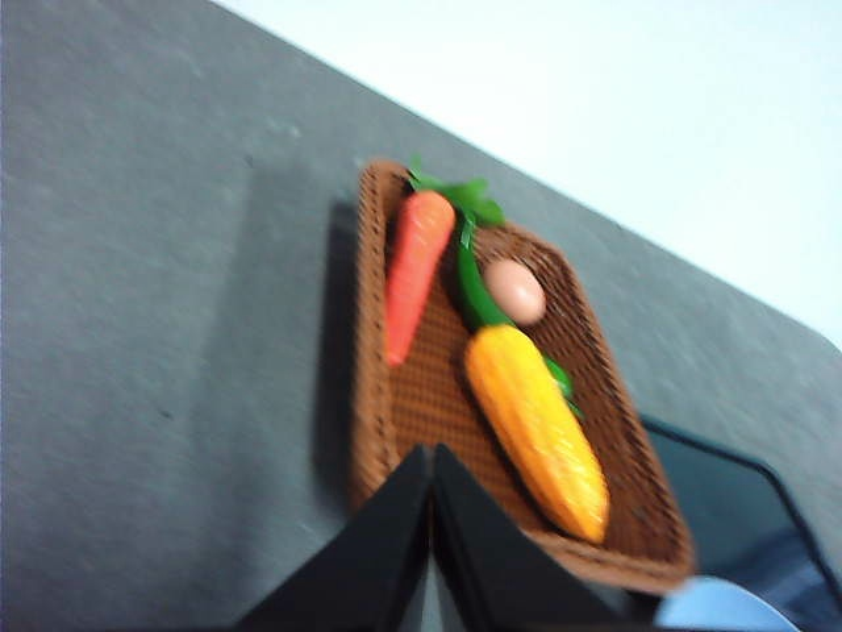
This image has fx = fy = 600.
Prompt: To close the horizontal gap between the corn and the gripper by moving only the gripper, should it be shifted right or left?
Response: right

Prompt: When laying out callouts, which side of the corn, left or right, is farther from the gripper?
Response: right

